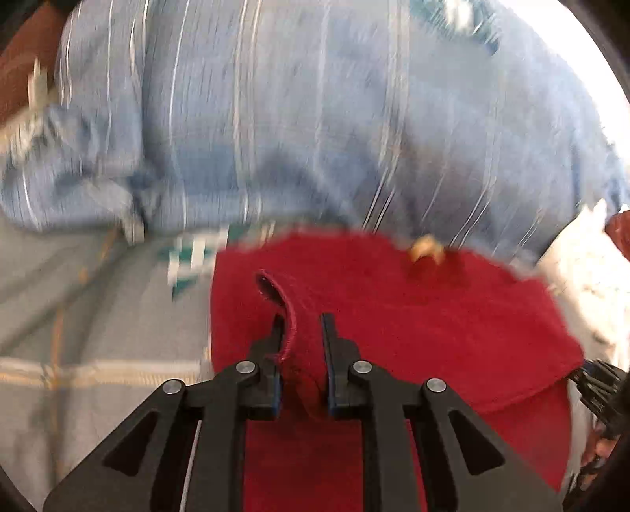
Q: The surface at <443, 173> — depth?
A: 24.2 cm
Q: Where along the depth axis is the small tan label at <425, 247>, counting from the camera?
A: 25.4 cm
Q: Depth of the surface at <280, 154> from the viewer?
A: 22.1 cm
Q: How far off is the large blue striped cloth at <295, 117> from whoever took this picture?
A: 20.5 cm
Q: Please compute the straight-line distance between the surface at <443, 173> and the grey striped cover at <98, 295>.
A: 39.1 cm
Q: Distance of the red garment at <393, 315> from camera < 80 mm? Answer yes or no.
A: no
